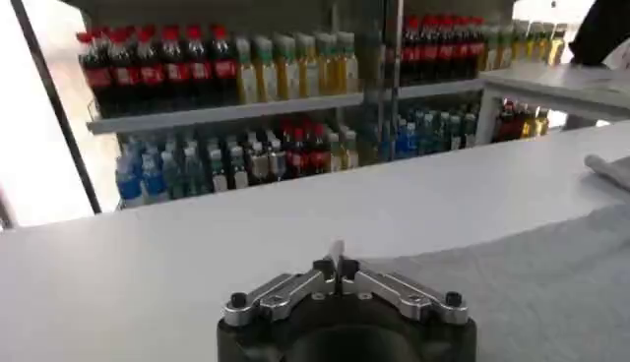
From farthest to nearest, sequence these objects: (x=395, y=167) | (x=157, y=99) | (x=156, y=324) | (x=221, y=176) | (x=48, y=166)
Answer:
(x=48, y=166)
(x=221, y=176)
(x=157, y=99)
(x=395, y=167)
(x=156, y=324)

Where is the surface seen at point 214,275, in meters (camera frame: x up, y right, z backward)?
(-0.070, -0.079, -0.251)

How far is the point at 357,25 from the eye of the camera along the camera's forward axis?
113.8cm

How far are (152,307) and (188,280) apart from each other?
0.031m

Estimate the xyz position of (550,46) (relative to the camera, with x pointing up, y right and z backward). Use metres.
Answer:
(0.593, 1.004, -1.378)

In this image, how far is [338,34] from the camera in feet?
3.700

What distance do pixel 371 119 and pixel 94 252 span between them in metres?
1.029

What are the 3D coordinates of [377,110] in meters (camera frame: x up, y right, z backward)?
(0.260, 0.214, -1.133)

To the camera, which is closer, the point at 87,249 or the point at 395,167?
the point at 87,249

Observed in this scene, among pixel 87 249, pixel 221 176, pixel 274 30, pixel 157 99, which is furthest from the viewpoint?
pixel 274 30

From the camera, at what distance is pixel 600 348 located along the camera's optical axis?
187 millimetres

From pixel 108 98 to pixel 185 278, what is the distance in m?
0.945

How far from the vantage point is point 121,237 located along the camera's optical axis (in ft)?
0.987

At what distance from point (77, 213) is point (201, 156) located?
1011mm

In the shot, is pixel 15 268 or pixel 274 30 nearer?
pixel 15 268

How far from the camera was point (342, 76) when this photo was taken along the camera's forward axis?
114.5cm

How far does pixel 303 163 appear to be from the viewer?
1216 mm

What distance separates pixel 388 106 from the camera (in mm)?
1109

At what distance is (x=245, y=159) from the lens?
1.182 metres

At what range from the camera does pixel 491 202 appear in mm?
334

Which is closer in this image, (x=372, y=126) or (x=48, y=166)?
(x=372, y=126)

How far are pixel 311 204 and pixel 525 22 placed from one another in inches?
66.19

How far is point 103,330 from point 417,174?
0.341 meters
